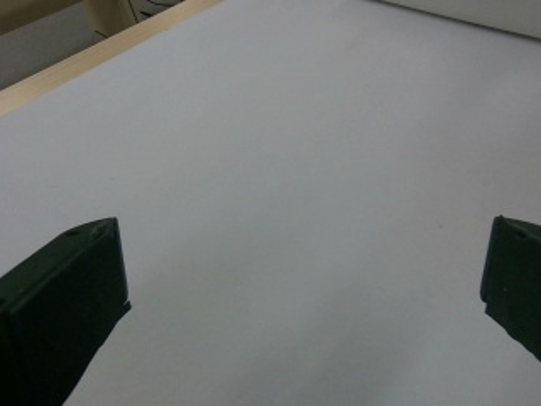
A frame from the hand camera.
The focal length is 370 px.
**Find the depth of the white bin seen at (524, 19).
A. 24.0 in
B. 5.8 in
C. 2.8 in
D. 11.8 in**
D

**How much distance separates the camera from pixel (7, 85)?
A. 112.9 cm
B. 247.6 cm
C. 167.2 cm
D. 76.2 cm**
C

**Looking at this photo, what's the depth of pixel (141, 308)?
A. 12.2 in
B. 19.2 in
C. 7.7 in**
C

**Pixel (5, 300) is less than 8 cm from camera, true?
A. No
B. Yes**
B

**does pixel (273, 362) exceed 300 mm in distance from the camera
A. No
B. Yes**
A

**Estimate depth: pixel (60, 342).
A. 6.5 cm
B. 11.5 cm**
A

